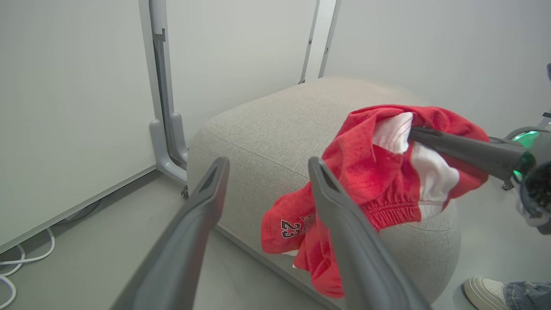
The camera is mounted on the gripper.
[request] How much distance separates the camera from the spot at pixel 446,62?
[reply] ~1062 mm
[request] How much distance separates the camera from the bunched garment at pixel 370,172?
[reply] ~176 mm
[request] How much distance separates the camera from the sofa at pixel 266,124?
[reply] ~461 mm
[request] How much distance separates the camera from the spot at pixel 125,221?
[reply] ~611 mm
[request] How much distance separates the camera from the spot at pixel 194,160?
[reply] ~480 mm
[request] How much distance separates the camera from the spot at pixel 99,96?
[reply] ~502 mm
